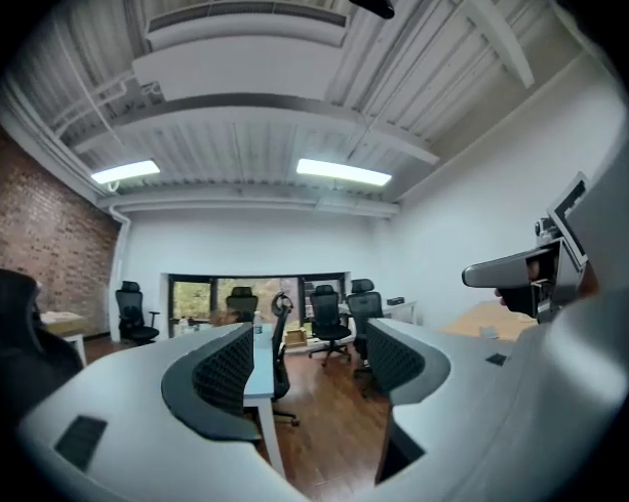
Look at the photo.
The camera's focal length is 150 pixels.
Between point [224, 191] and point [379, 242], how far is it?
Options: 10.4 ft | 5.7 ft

10.4 ft

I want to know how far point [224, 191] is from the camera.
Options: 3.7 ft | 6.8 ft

6.8 ft

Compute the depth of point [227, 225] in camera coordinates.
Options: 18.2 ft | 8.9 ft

8.9 ft

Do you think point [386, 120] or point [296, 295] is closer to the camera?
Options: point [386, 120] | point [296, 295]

point [386, 120]

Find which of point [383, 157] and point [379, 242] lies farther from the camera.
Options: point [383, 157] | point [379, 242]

point [379, 242]

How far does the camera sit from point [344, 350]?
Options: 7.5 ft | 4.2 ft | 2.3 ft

7.5 ft

